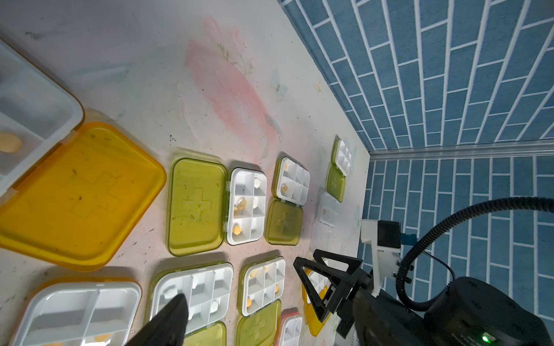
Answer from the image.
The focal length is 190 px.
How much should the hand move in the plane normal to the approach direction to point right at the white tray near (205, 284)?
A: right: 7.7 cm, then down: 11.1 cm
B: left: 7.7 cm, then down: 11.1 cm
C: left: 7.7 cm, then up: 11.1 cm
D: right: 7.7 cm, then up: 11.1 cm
B
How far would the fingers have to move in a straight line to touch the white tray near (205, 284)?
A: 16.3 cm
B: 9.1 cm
A
